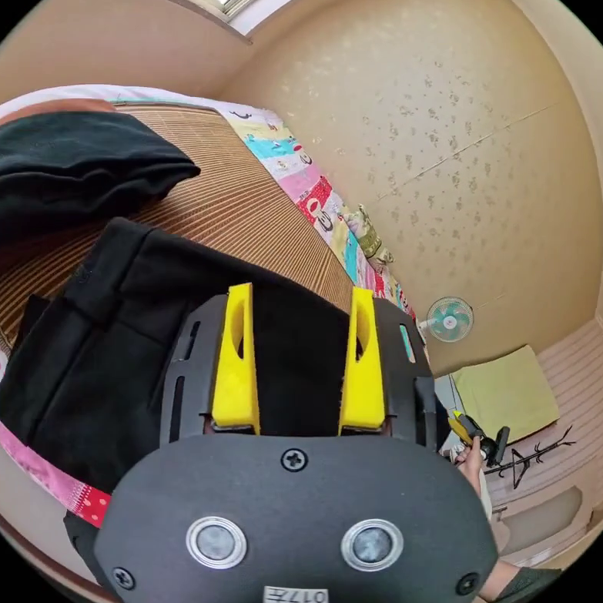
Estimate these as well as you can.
Q: distance between the spot at (347, 236) and the spot at (465, 179)? [feet] Answer: 3.6
Q: distance between the spot at (479, 307) and the spot at (419, 206)? [feet] Answer: 4.1
Q: distance between the spot at (367, 153) and the spot at (290, 105)? [feet] Answer: 2.3
Guess how far the spot at (465, 179) is from the lens. [feet] Answer: 4.0
Which one is less deep in the scene, the spot at (290, 105) or the spot at (479, 307)? Answer: spot at (290, 105)
Camera-to-spot at (366, 249) range? [feet] Answer: 4.9
Find the depth of the spot at (367, 153). [feet] Answer: 4.4
